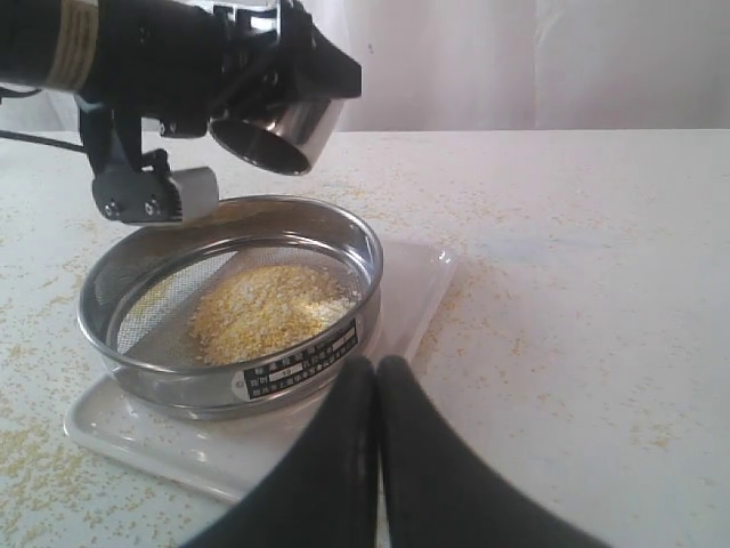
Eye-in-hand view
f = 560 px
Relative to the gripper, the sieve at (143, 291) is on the left.
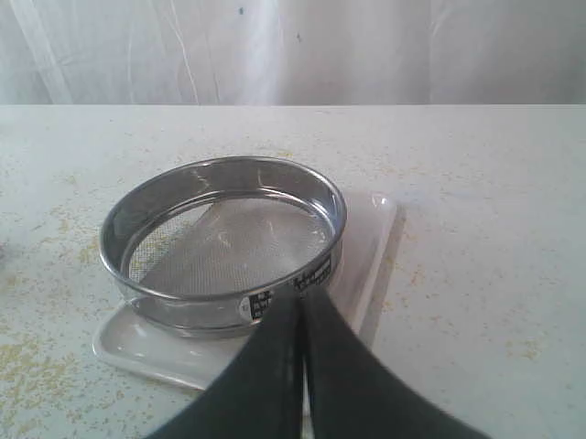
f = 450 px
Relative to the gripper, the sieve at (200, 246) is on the left.
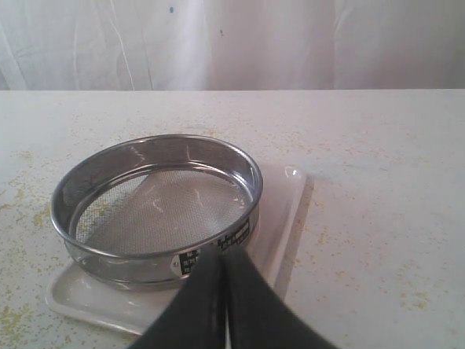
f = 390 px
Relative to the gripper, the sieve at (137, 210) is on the left.
